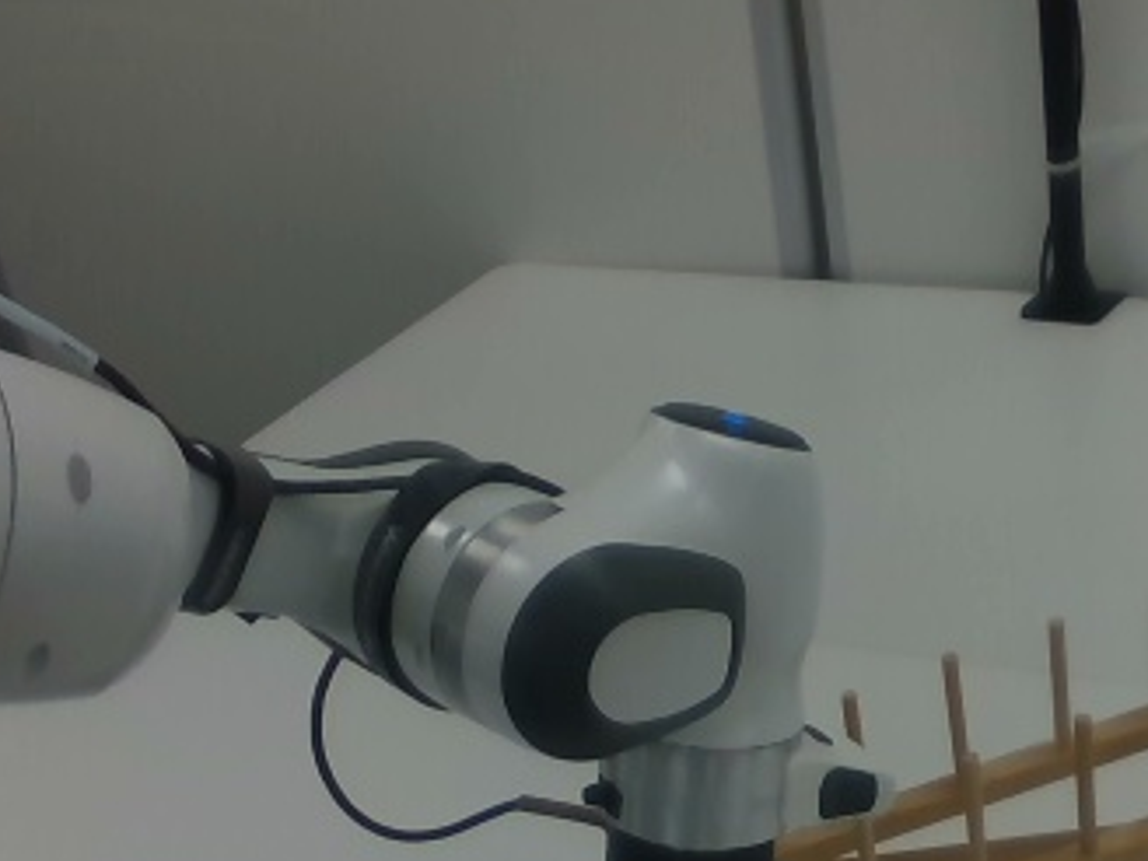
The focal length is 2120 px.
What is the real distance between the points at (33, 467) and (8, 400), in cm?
2.3
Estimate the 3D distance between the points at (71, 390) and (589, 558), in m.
0.213
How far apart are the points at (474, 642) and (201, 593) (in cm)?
10.6
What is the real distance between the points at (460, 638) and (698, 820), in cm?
14.3
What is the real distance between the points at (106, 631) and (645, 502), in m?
0.241
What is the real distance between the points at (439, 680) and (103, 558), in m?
0.208
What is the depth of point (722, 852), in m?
0.930
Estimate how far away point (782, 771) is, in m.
0.903
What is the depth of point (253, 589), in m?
0.824
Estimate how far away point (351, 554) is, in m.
0.847
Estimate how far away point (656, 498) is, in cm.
82.3
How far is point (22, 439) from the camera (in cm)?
61.5
